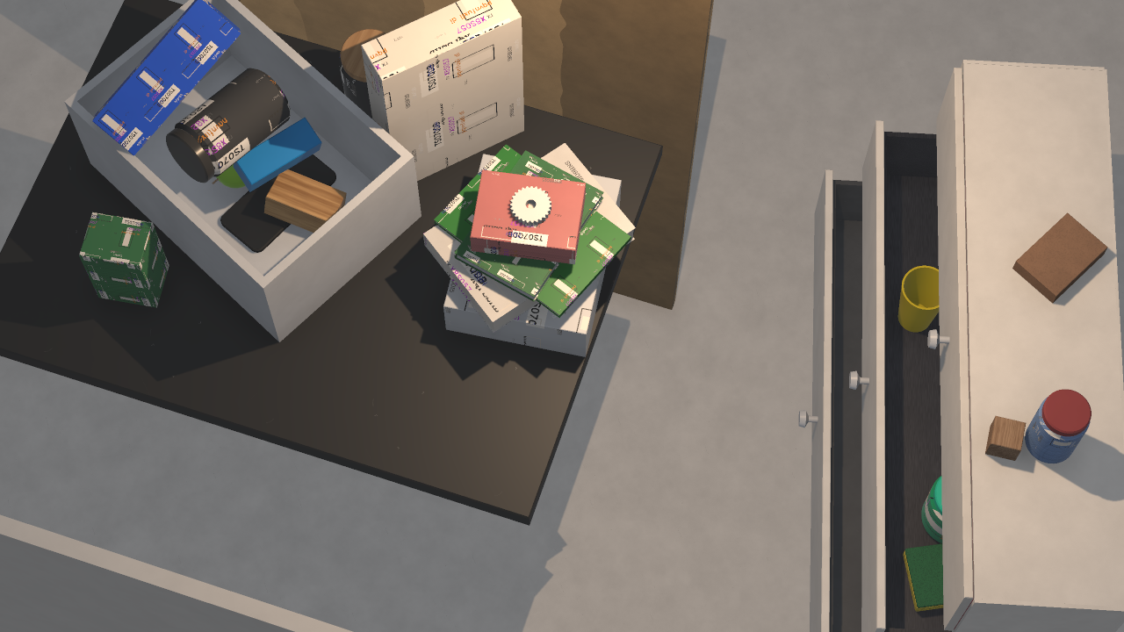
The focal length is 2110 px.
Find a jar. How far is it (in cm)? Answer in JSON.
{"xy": [228, 125], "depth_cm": 270.5}
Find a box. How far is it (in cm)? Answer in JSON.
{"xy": [520, 237], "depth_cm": 263.7}
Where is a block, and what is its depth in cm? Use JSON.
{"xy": [277, 154], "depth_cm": 277.7}
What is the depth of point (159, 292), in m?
2.787
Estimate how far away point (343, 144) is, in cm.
284.0
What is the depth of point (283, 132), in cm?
278.4
